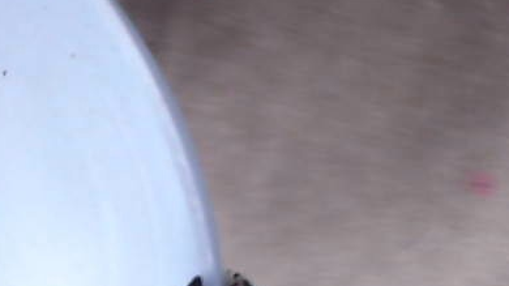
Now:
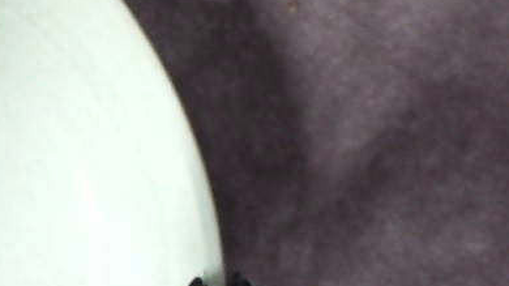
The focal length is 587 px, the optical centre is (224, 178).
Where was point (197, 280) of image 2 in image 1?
on the gripper
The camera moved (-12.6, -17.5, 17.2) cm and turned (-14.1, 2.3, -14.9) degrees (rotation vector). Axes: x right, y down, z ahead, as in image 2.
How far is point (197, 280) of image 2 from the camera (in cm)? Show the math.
In image 1: it moves with the camera, so can't triangulate
Depth ≈ 12.9 cm
